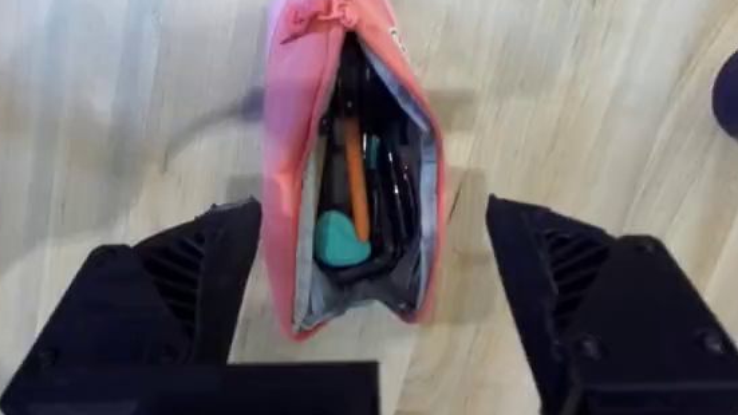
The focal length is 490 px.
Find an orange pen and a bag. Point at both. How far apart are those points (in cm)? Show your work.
Orange pen: at (355, 176), depth ≈ 31.7 cm
Bag: at (295, 147), depth ≈ 26.6 cm
Difference across the image ≈ 3.4 cm
Depth difference = 31.7 − 26.6 = 5.1 cm
Total distance = √(difference across the image² + depth difference²) = √(3.4² + 5.1²) = 6.1 cm
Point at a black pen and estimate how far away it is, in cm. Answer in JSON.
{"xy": [394, 188], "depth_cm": 33.1}
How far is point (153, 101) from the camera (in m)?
0.334
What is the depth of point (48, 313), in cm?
36.1
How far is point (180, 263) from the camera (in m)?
0.147
